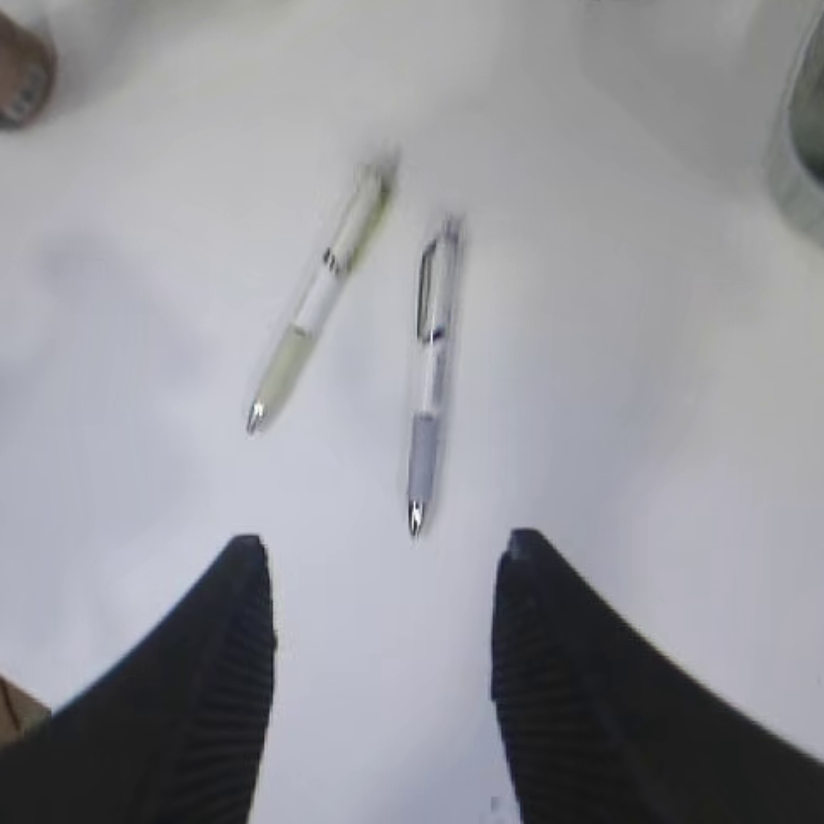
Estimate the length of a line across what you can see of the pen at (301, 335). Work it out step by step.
Physical size ≈ 14.3 cm
Edges: (255, 432), (388, 157)
Size in pixels = √((388 - 255)² + (432 - 157)²) = 305 px
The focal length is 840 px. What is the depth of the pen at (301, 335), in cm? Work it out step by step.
Depth = focal length · physical size / size in pixels = 840 · 14.3 / 305 = 39.4 cm
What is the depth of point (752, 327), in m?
0.348
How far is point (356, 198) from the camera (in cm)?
38.6
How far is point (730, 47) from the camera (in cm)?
36.1
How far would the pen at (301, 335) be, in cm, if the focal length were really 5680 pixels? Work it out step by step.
Depth = focal length · physical size / size in pixels = 5680 · 14.3 / 305 = 266.3 cm
